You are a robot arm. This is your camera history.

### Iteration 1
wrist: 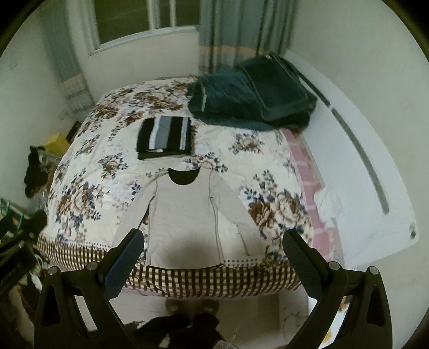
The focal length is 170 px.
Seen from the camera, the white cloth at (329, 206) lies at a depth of seven hundred thirty-two millimetres.
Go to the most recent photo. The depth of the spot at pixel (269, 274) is five hundred eighty-eight millimetres.

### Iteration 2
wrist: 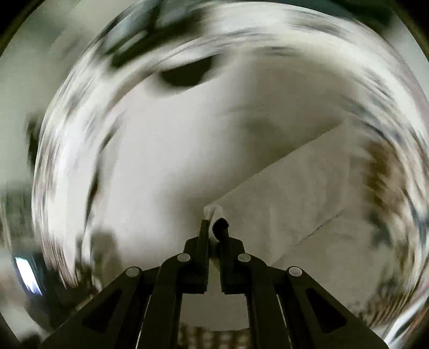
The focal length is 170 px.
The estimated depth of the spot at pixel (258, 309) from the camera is forty-one millimetres.
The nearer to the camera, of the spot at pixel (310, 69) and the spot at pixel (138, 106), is the spot at pixel (310, 69).
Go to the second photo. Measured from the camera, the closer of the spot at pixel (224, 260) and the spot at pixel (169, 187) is the spot at pixel (224, 260).

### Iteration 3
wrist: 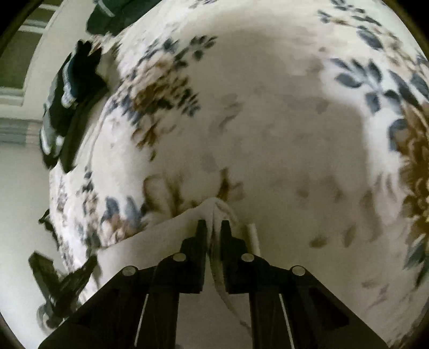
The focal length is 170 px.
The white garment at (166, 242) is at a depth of one hundred fifty-two millimetres.
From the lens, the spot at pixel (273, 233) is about one hundred fifteen millimetres away.
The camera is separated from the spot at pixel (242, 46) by one hundred twenty-seven millimetres.
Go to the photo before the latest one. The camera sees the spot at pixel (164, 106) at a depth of two hundred thirty-two millimetres.
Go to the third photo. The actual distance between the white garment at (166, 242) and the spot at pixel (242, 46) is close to two hundred fifteen millimetres.
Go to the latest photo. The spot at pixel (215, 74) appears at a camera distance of one hundred forty-one millimetres.
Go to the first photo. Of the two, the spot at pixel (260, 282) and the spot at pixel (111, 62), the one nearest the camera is the spot at pixel (260, 282).
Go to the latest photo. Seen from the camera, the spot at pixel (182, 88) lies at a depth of one hundred fifty-eight millimetres.
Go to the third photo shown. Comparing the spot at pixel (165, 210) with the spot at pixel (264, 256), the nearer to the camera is the spot at pixel (264, 256).
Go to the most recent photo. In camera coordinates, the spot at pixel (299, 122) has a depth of one hundred eight millimetres.
